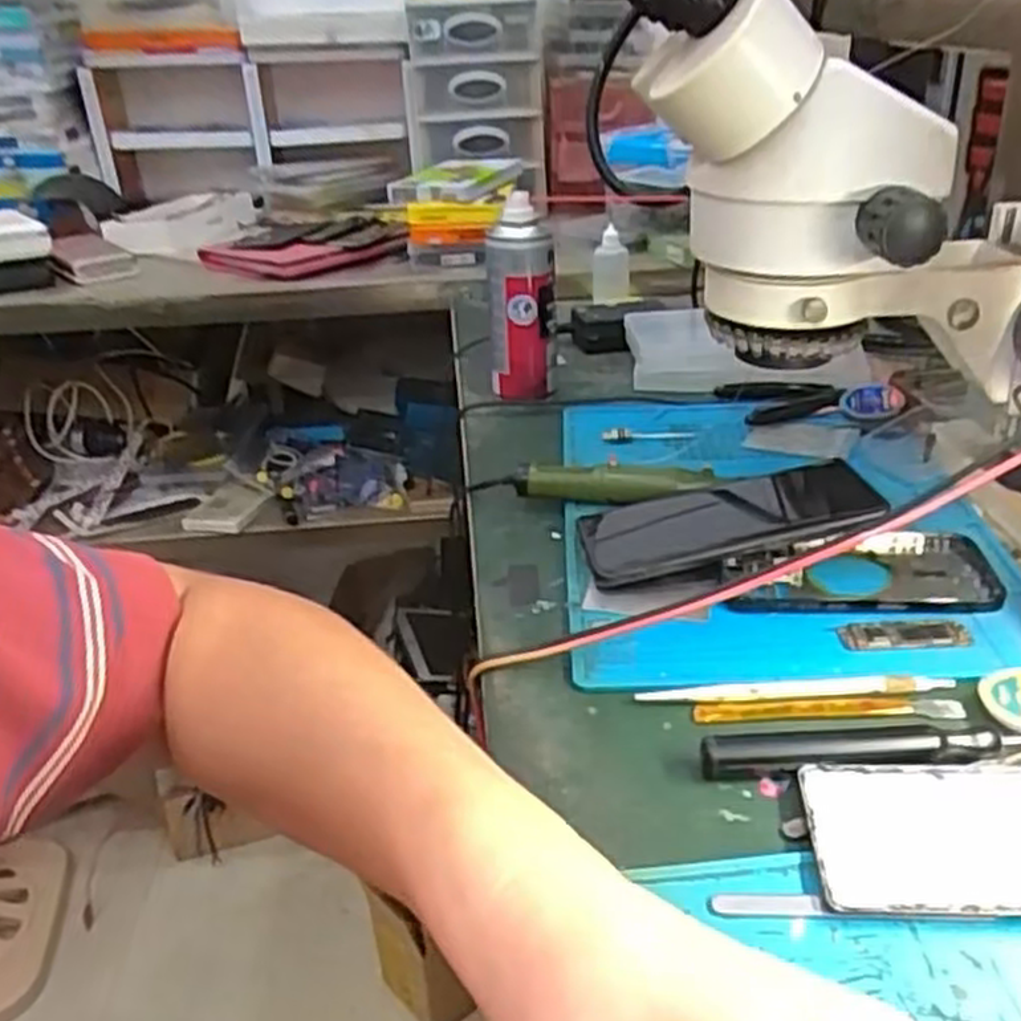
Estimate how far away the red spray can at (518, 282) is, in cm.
76.0
